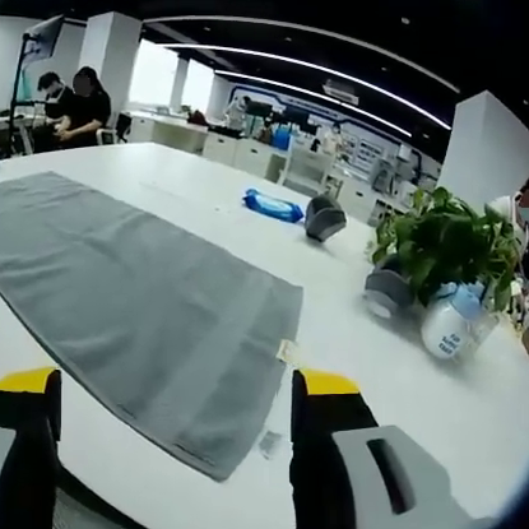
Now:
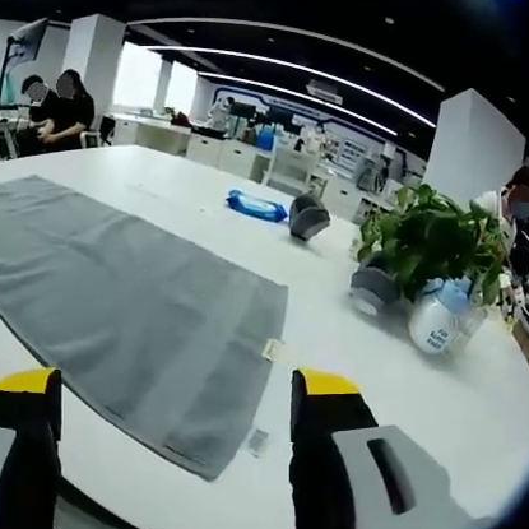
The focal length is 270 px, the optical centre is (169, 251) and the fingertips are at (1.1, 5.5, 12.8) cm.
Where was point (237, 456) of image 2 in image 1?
[248, 457]
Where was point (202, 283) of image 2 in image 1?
[216, 283]
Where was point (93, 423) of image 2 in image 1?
[106, 422]
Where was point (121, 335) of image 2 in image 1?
[136, 333]
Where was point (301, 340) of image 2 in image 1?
[315, 343]
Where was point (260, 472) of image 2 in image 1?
[270, 473]
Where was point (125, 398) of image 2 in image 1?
[138, 396]
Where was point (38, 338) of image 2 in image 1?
[52, 334]
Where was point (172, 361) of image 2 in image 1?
[186, 360]
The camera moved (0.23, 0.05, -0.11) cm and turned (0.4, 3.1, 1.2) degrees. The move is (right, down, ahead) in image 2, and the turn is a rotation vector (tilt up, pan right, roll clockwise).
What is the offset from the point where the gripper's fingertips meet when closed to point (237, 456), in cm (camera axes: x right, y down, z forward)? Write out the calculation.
Same point in image 1: (248, 457)
Lens distortion: too large to triangulate
Depth by eye ≈ 17.8 cm
Right of the camera ≈ 5.8 cm
Down from the camera ≈ 17.8 cm
Offset = (right, down, depth) − fingertips = (5.8, 17.8, 17.8) − (1.1, 5.5, 12.8) = (4.7, 12.3, 5.0) cm
Would closing now pinch that exact spot? no
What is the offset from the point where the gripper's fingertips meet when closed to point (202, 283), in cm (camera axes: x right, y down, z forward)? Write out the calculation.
Same point in image 1: (216, 283)
Lens distortion: small
Without the rotation = (216, 283) rotated by (-0.4, -3.1, -1.2) degrees = (202, 284)
Shift in y = 284 − 283 = 1 px, too small to triangulate
Depth by eye ≈ 39.3 cm
Right of the camera = (x − centre x) × depth / focal length = (202 − 169) × 39.3 / 270 = 4.8 cm
Down from the camera = (y − centre y) × depth / focal length = (283 − 251) × 39.3 / 270 = 4.7 cm
Offset = (right, down, depth) − fingertips = (4.8, 4.7, 39.3) − (1.1, 5.5, 12.8) = (3.7, -0.8, 26.5) cm
Would closing now pinch that exact spot? no
